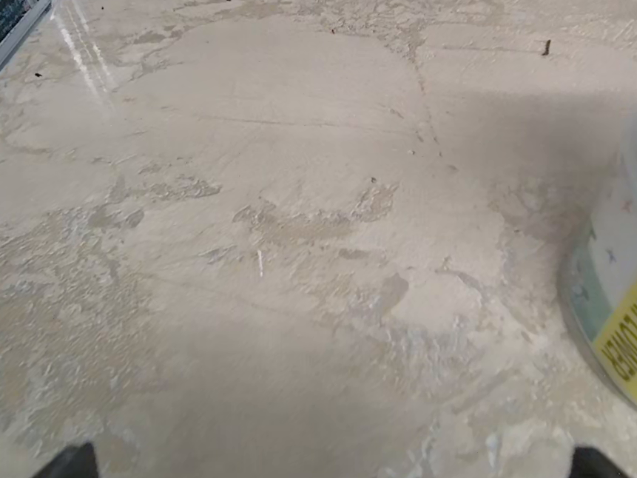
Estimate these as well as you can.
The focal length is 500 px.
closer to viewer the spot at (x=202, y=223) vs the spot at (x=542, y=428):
The spot at (x=542, y=428)
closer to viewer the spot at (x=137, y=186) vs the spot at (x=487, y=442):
The spot at (x=487, y=442)
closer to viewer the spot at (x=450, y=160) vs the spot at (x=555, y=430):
The spot at (x=555, y=430)
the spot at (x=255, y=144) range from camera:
0.25 m
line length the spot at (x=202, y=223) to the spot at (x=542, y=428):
0.15 m
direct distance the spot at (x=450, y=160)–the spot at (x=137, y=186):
0.15 m
